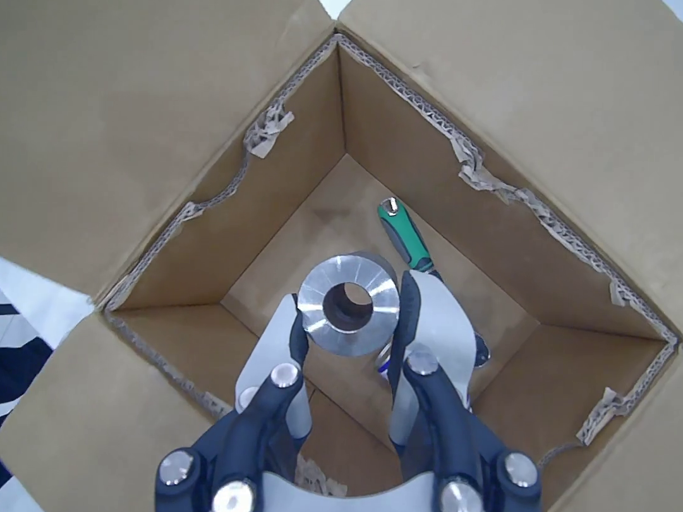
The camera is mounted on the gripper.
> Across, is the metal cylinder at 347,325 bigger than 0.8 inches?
yes
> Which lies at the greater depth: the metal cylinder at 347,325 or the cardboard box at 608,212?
the cardboard box
